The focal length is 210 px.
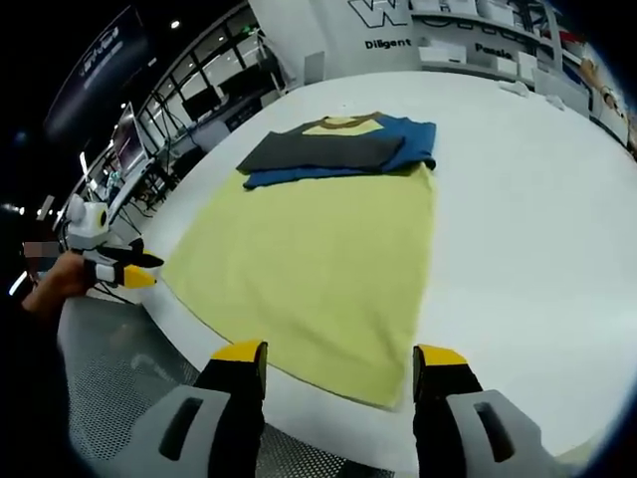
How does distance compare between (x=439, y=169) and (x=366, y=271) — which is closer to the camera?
(x=366, y=271)

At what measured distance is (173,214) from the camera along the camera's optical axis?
0.386 m

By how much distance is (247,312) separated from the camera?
0.591 feet

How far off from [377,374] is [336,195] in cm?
18.6

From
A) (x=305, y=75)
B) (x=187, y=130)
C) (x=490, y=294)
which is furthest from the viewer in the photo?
(x=187, y=130)

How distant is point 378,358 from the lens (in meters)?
0.128

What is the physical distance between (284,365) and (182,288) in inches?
7.37

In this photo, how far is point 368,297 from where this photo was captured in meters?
0.156

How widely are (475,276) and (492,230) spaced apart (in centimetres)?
5.5

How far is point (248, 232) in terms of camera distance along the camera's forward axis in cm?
24.5

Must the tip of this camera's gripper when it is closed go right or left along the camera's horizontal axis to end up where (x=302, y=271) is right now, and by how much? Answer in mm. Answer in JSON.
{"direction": "left", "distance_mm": 37}

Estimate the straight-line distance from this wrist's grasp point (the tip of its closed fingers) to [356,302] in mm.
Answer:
34

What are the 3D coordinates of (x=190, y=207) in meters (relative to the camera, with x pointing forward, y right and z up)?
(0.364, -0.294, 0.089)

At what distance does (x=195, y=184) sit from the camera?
0.439 meters

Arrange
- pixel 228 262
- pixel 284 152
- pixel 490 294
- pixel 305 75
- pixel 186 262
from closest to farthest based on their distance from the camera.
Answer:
pixel 490 294, pixel 228 262, pixel 186 262, pixel 284 152, pixel 305 75

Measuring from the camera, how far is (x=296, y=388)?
0.130 metres

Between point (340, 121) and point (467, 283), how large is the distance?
0.363 metres

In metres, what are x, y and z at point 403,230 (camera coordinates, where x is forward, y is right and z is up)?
(0.181, 0.065, 0.017)

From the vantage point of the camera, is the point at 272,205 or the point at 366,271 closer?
the point at 366,271

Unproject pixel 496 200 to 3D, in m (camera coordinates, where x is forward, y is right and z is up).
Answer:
(0.168, 0.175, 0.052)

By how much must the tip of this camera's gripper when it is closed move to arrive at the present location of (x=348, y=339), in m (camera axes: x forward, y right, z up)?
(0.015, 0.002, -0.009)

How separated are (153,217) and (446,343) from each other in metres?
0.703

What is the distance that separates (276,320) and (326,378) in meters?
0.066

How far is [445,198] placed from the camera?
18.9 centimetres

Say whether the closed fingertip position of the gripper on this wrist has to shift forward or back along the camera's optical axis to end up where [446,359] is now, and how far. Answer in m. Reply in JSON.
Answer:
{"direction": "back", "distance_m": 0.052}

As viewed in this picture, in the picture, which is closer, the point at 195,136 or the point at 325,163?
the point at 325,163

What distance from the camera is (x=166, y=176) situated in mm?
652
